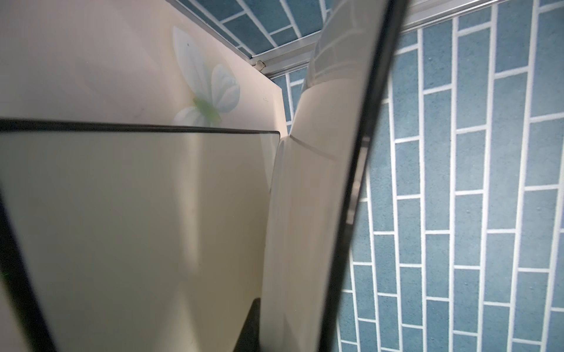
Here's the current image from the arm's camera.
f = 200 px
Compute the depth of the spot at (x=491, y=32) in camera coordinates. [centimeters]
26.7 centimeters
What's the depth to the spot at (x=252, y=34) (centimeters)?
28.1 centimeters
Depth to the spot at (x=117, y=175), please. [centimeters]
8.9 centimeters
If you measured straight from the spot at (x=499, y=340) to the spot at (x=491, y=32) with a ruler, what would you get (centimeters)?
46.2 centimeters
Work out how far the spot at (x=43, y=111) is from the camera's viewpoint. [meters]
0.071 meters
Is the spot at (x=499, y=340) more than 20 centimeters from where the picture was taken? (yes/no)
yes
